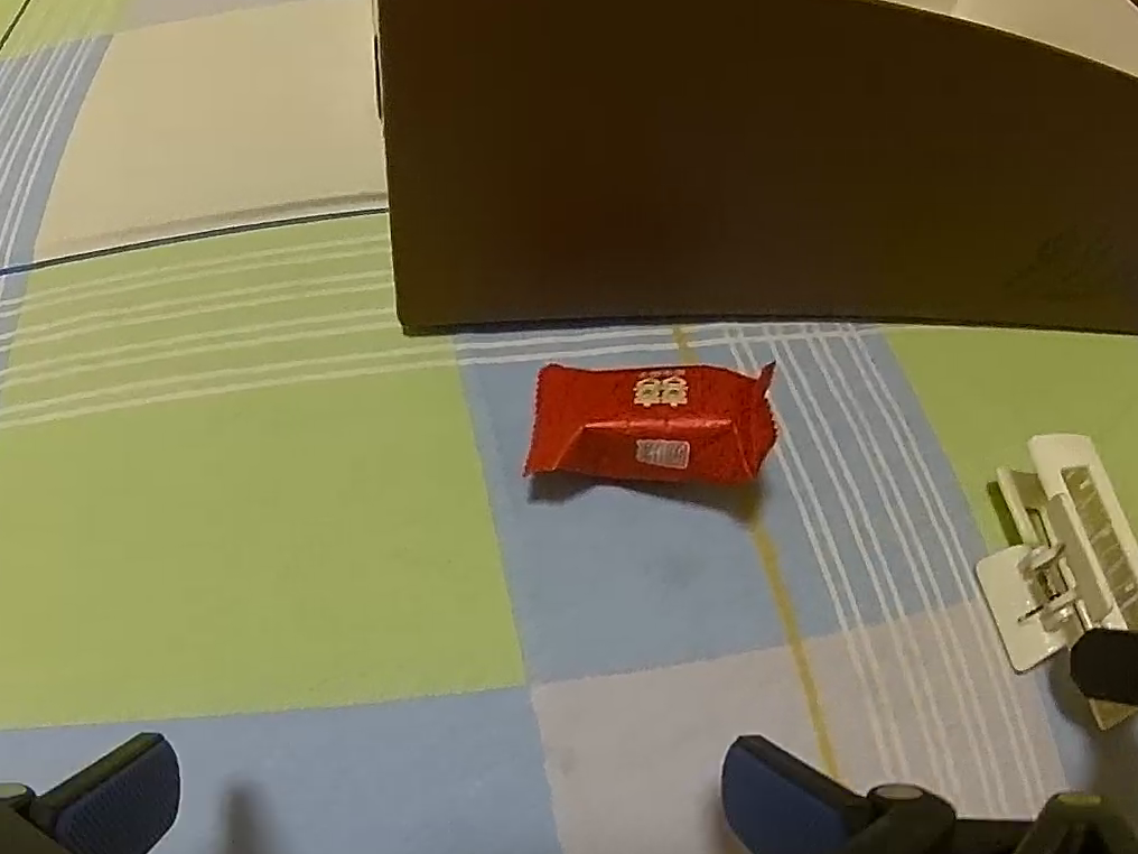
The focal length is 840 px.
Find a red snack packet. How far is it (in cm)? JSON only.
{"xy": [671, 425], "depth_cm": 20.1}
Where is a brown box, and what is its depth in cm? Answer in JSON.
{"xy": [820, 71], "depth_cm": 16.6}
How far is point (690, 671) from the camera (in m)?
0.200
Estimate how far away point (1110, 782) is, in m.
0.181
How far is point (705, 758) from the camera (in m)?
0.189
